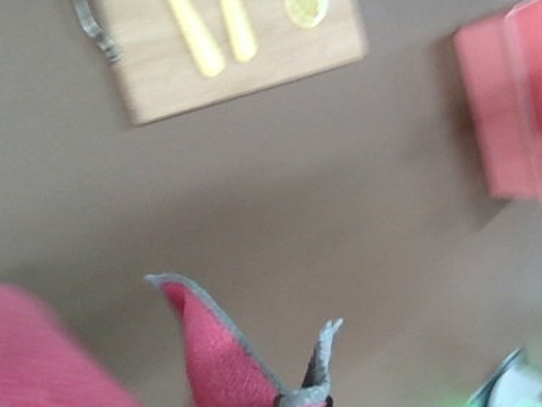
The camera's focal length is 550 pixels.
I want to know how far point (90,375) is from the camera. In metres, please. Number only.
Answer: 0.224
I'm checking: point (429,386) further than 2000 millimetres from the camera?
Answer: No.
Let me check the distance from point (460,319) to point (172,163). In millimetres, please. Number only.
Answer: 586
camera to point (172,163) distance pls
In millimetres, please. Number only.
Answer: 586
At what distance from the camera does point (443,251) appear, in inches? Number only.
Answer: 34.4
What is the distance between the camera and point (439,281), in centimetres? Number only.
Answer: 86.9
